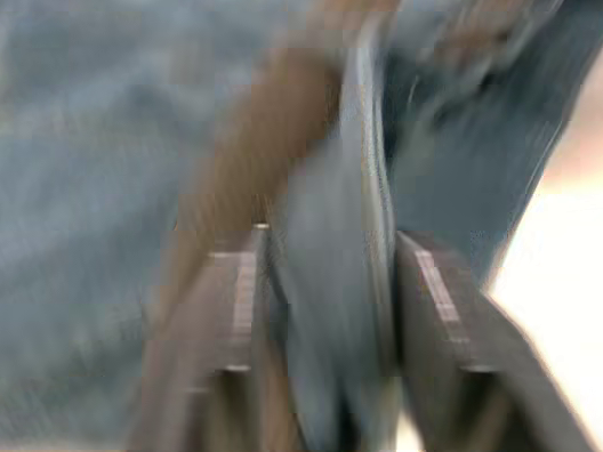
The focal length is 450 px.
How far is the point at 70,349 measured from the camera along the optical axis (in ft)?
0.417

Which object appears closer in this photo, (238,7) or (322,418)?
(322,418)

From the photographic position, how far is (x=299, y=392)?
0.083m

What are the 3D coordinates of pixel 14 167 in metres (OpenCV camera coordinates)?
(-0.106, -0.022, 0.159)

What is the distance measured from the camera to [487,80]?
15.2 cm

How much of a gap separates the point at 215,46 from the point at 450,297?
0.507 ft

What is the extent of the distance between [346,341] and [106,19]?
0.616 ft

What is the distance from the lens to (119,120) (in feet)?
0.537

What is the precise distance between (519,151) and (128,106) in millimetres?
138

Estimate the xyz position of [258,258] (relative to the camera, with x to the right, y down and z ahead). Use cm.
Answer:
(-0.7, 0.5, 7.6)

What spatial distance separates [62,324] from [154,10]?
14.5cm

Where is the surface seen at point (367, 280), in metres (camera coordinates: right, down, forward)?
(0.011, 0.009, 0.079)

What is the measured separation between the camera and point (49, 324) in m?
0.131

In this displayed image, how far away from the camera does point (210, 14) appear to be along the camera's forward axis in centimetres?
19.7

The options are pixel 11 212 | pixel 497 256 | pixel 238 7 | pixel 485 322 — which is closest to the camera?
pixel 485 322

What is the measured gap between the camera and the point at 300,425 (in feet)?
0.270

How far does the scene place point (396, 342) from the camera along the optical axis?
0.075 m

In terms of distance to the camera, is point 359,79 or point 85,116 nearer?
point 359,79

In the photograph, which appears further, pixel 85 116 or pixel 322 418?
pixel 85 116

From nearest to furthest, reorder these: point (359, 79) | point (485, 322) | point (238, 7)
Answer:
point (485, 322), point (359, 79), point (238, 7)

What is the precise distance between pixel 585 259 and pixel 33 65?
225 millimetres

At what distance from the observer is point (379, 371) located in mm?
77

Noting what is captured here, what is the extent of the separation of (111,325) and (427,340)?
0.096 meters
